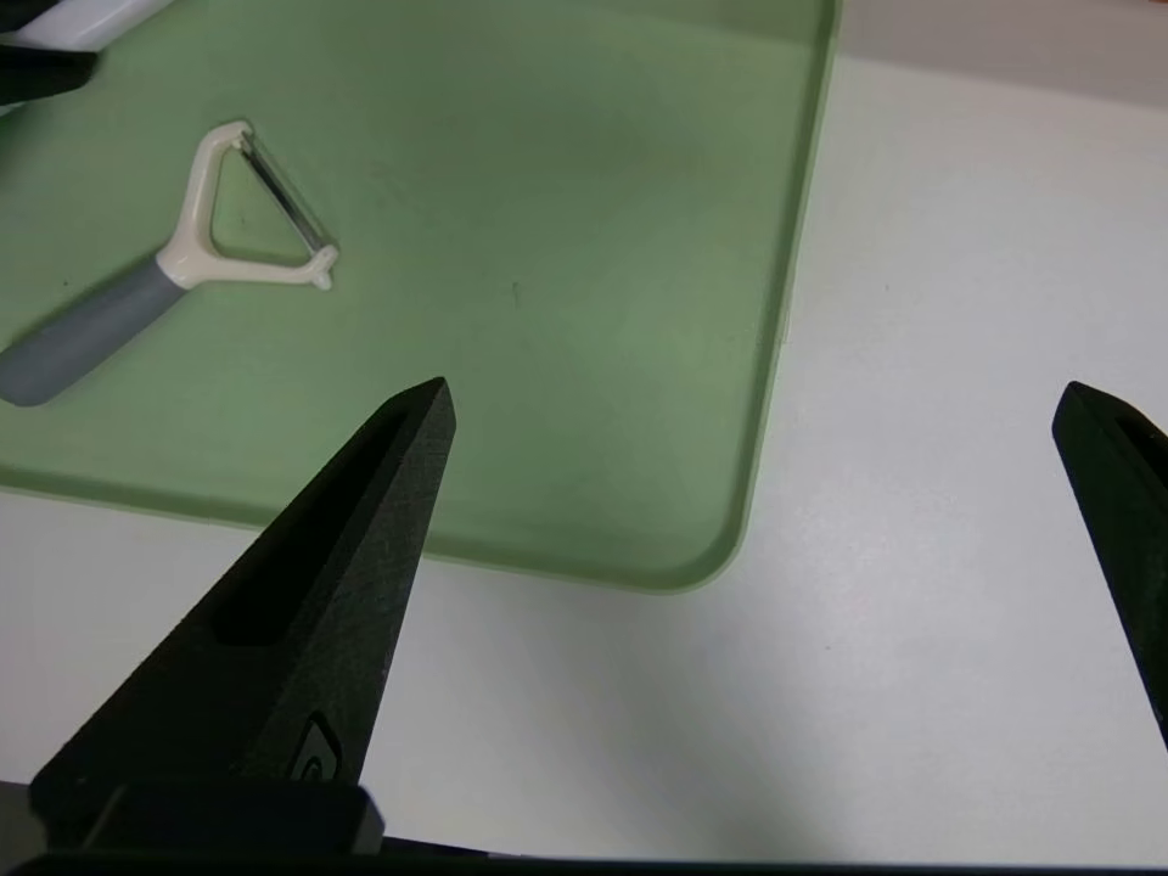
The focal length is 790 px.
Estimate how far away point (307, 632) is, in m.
0.08
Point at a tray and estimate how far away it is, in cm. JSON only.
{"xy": [544, 150], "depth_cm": 31.3}
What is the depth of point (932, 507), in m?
0.34
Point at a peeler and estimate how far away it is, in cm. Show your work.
Pixel: (78, 338)
Endpoints: (4, 398), (291, 194)
Span in the image = sqrt((291 - 4)^2 + (398 - 194)^2) = 352 px
Actual span: about 13.7 cm
Distance = focal length * actual span / span in the image = 790 * 13.7 / 352 = 30.7 cm
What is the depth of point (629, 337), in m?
0.33
